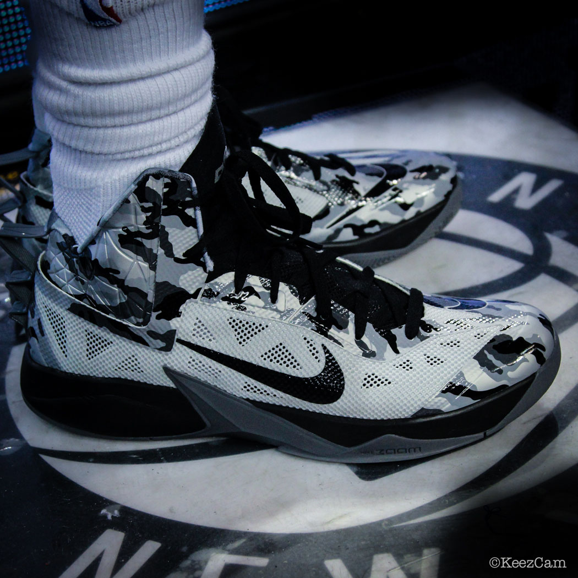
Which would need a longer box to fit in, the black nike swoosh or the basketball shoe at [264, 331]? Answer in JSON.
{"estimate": "basketball shoe"}
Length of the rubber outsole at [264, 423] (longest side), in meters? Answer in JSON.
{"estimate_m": 0.303}
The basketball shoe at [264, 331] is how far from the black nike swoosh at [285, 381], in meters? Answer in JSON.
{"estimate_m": 0.034}
